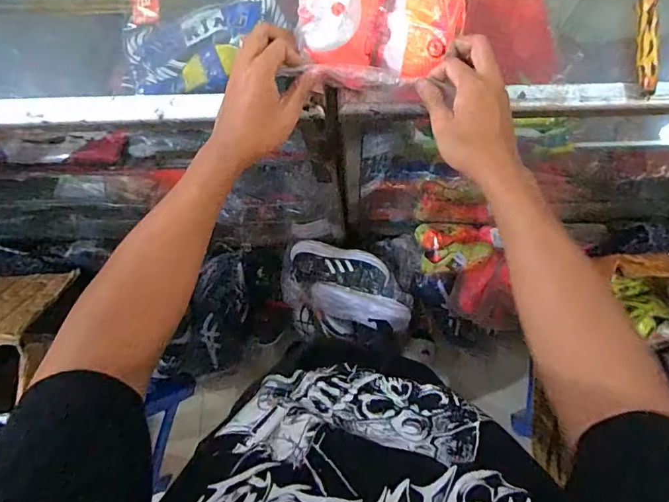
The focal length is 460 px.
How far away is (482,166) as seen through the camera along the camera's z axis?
0.438m

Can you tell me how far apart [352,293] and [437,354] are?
35.4cm

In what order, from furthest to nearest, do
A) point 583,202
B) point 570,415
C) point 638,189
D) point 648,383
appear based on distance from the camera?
point 583,202 > point 638,189 > point 570,415 > point 648,383

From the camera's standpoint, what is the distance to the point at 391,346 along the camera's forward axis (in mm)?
1285

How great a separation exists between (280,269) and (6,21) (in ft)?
2.841

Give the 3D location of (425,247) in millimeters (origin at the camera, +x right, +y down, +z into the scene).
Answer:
(256, -14, 1284)

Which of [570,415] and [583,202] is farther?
[583,202]

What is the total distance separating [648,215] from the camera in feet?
3.951

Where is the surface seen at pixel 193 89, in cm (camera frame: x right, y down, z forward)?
(-17.6, -20.4, 56.8)

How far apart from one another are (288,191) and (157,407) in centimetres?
71.1

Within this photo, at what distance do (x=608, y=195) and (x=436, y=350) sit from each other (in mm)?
672

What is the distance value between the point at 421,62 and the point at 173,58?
33.4cm

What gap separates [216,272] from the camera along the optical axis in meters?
1.315

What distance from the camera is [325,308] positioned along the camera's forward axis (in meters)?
1.316

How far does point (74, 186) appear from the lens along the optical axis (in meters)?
0.926

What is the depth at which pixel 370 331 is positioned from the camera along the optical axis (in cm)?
128.7

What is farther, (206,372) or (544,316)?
(206,372)

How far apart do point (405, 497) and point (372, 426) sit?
12.2cm

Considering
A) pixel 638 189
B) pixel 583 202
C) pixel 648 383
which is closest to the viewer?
pixel 648 383

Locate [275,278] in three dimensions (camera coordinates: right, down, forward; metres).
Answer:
(-0.165, 0.073, 1.337)

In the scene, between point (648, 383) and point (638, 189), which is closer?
point (648, 383)

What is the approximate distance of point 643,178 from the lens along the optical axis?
119.7cm

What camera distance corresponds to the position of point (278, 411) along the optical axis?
42.4cm
